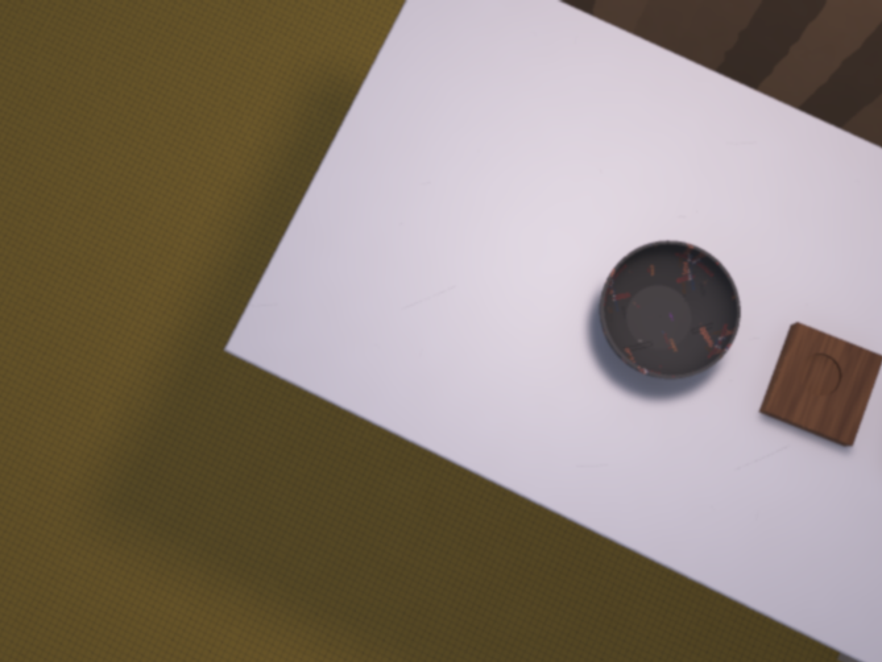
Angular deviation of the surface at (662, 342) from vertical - 89°
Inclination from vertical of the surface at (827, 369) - 90°
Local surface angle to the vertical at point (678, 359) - 48°
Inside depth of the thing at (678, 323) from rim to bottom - 5cm
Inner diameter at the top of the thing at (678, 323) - 13cm
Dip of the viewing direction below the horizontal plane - 81°
